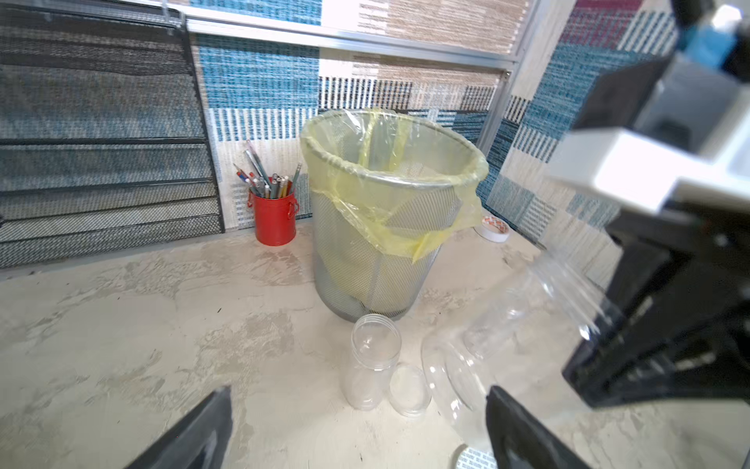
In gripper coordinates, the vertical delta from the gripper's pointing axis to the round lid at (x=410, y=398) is 29.2 centimeters down.
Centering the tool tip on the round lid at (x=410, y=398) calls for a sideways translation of 6.9 centimeters to the right.
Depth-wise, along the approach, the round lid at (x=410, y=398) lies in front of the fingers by 17.4 centimeters.
